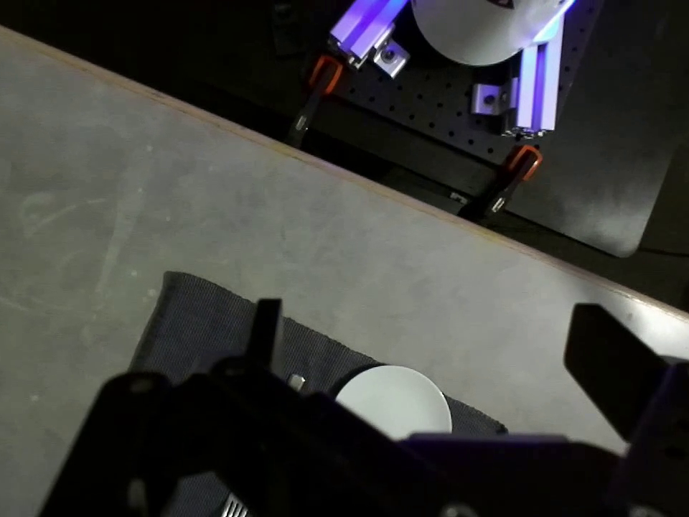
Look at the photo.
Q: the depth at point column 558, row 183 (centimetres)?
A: 65.3 cm.
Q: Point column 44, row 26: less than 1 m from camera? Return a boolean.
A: True
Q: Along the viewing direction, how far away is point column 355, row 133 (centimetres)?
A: 62.9 cm.
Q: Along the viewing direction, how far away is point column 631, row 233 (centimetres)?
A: 66.3 cm.
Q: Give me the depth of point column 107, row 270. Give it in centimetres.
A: 58.6 cm.
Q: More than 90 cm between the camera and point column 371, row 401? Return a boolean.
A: False
